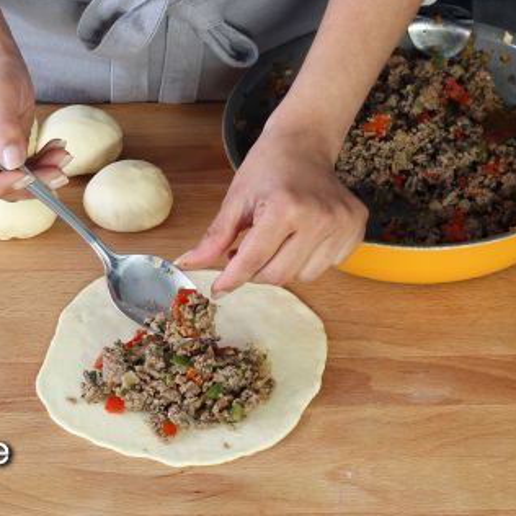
How long would a straight line from the ball of dough located at x=128, y=196 to the pale dough disc located at x=235, y=327 be? Give it in meters. No need to be exact.

0.1 m.

Guess how far the pale dough disc located at x=235, y=327 is from the lens.
A. 1.2 m
B. 0.7 m

A. 1.2 m

In this picture, how far from the camera is the apron waist tie located at x=144, y=18?
A. 0.3 m
B. 0.1 m
C. 1.3 m
D. 0.6 m

C. 1.3 m

